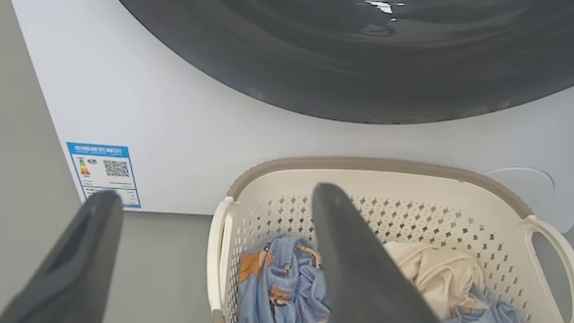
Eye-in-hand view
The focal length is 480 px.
1. From the camera, how far is point x=521, y=69?
1: 36.3 cm
2: 16.8 cm
1
2. Say which is nearer to the lens: point x=528, y=119 or point x=469, y=32.
1: point x=469, y=32
2: point x=528, y=119
1
3. Point x=243, y=161 is how far from the camera?
1: 12.0 cm
2: 19.2 cm
3: 30.6 cm
4: 48.8 cm
4
4. Of the two, point x=392, y=80 and point x=561, y=226, which one is farther back?
1: point x=392, y=80
2: point x=561, y=226
2
5. what is distance of point x=270, y=132 to the camera
1: 25.3 cm
2: 46.0 cm
2
6. If I drew a straight line from point x=528, y=119 to point x=392, y=80, how long would it be?
1: 34.7 cm
2: 15.9 cm
2
7. How far is it from point x=469, y=32 over to point x=521, y=69?
1: 11.1 cm
2: 7.2 cm
3: 3.0 cm
4: 4.7 cm
4
